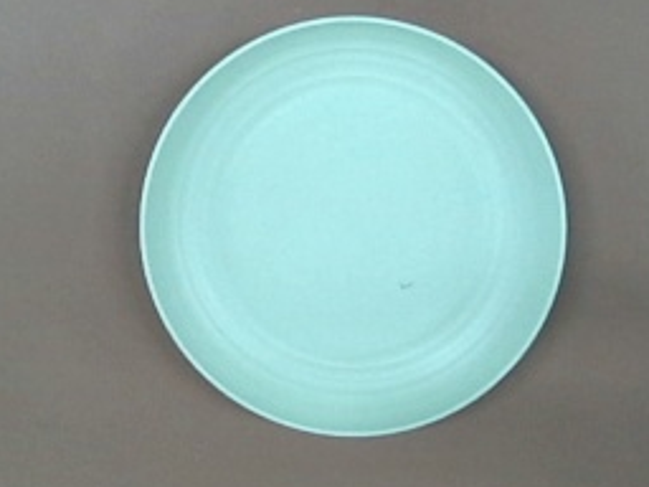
Question: Width of the plate please. Report lengths in centimeters. Leave out the unit.
Answer: 22.7

